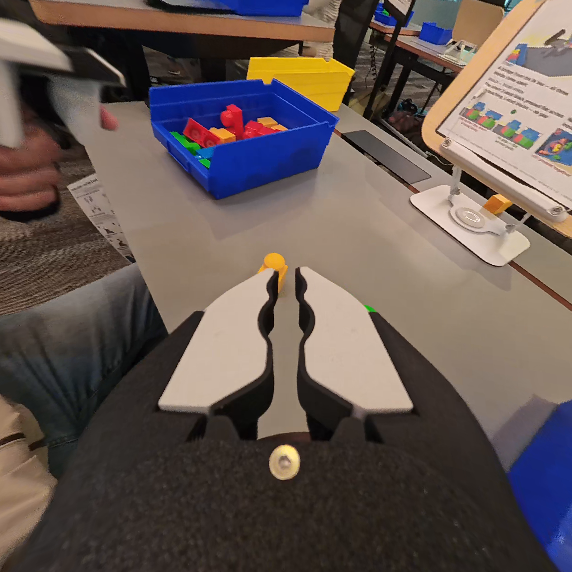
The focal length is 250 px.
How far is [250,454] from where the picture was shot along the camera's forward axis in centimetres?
5.0

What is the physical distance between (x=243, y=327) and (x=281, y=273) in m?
0.243

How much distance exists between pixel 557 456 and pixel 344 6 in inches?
76.06

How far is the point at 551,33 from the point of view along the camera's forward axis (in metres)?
0.361

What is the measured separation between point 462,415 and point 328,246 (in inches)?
15.11

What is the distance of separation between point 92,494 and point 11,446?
31.7 cm

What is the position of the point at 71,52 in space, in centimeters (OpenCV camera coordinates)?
(-14.0, -15.2, 16.7)

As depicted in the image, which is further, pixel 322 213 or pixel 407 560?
pixel 322 213

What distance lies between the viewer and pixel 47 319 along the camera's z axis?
0.416 m

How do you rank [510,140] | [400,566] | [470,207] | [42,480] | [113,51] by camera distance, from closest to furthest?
[400,566], [42,480], [510,140], [470,207], [113,51]

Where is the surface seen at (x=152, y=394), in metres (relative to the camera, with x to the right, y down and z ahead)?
(-0.035, 0.028, 0.065)

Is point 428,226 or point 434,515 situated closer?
point 434,515

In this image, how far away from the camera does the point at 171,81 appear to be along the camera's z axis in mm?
2289

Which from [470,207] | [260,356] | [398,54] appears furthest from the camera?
[398,54]

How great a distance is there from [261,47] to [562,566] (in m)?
1.122

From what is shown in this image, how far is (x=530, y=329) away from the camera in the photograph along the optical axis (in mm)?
389

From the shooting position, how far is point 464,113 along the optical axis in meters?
0.427

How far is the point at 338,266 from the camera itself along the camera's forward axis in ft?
1.338

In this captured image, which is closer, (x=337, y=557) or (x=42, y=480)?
(x=337, y=557)

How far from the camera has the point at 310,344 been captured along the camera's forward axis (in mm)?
80

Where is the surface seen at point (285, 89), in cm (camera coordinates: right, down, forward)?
(-0.1, -43.5, 56.2)

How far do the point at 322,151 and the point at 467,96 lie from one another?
257 millimetres

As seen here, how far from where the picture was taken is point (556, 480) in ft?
0.663
